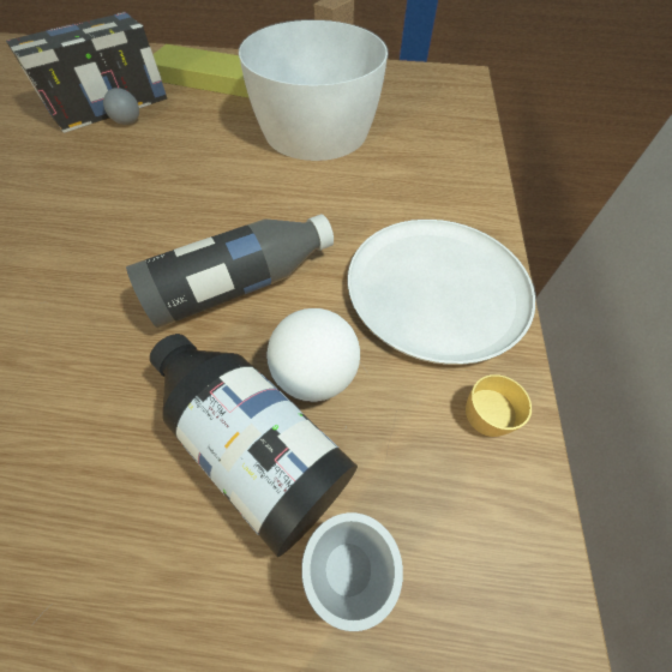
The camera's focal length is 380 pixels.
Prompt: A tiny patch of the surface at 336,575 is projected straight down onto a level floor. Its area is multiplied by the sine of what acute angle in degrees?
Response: ~90°

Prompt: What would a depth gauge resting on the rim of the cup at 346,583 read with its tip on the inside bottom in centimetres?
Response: ~4.8 centimeters

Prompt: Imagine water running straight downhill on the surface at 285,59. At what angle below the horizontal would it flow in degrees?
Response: ~82°

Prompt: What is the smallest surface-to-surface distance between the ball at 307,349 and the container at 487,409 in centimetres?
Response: ~8.2 centimeters

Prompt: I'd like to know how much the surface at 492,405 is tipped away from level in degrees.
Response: ~0°

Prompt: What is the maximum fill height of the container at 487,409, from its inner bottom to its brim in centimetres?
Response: ~2.0 centimeters

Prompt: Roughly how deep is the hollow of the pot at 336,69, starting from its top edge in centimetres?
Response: ~8.6 centimeters

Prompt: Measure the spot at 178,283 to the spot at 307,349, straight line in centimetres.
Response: ~12.4 centimeters

